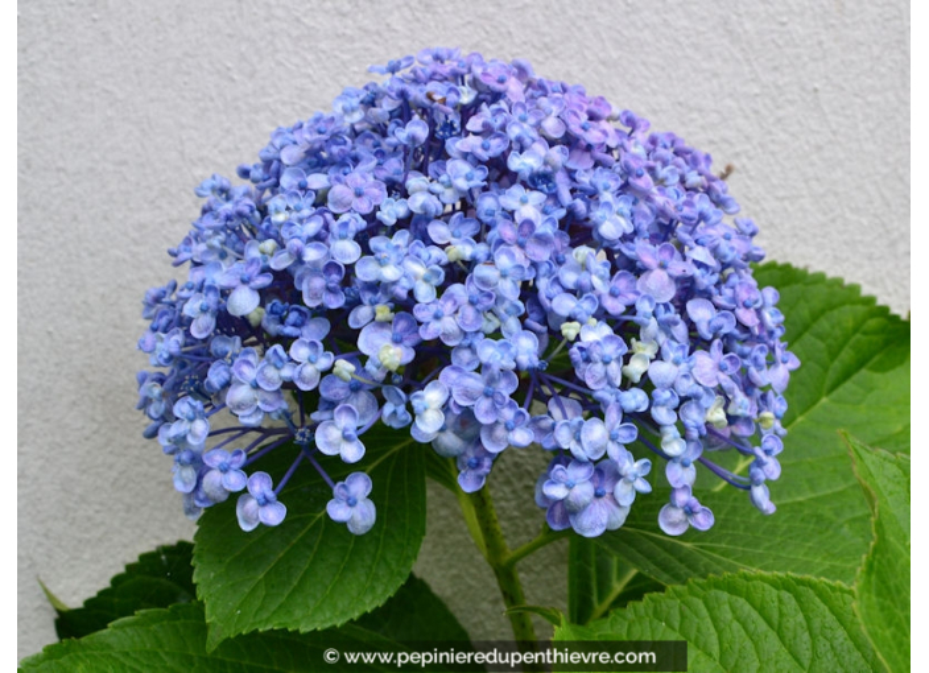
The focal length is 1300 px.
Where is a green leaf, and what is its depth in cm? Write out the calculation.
Position in the image: (812, 446)
Edge pixels: (717, 573), (886, 309)
Span in the image = sqrt((886 - 717)^2 + (573 - 309)^2) = 313 px
True span: about 9.3 cm
Distance from the camera = focal length * true span / span in the image = 1300 * 9.3 / 313 = 38.6 cm
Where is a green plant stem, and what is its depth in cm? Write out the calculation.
Position in the image: (499, 562)
Edge pixels: (474, 492), (528, 669)
Span in the image = sqrt((528 - 474)^2 + (669 - 492)^2) = 185 px
True span: about 5.1 cm
Distance from the camera = focal length * true span / span in the image = 1300 * 5.1 / 185 = 35.8 cm
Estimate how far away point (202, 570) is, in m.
0.303
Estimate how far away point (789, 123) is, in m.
0.442
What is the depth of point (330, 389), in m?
0.285
